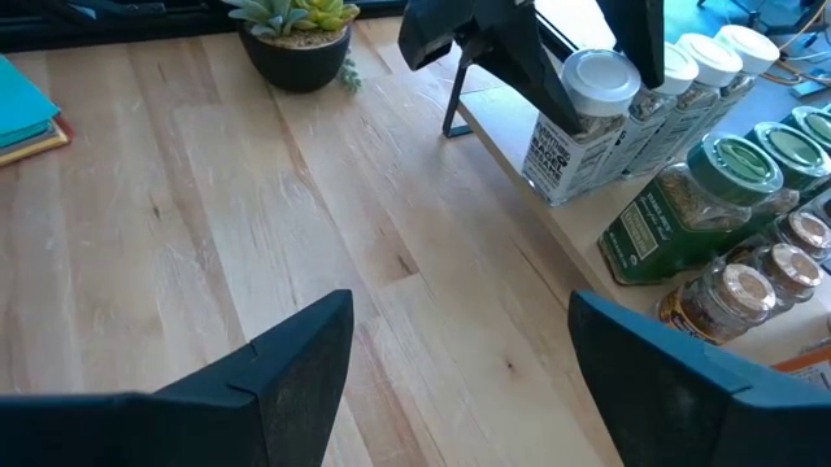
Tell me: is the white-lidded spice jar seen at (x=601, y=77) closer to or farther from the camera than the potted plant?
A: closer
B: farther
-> A
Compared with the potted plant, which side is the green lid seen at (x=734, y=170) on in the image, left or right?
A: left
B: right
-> B
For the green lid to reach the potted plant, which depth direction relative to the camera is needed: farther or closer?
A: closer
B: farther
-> B
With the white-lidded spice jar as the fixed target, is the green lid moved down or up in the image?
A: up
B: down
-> A
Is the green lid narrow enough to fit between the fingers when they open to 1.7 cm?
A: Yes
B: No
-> B
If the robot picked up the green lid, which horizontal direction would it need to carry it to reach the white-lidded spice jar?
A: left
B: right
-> A
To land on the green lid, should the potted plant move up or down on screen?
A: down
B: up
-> A
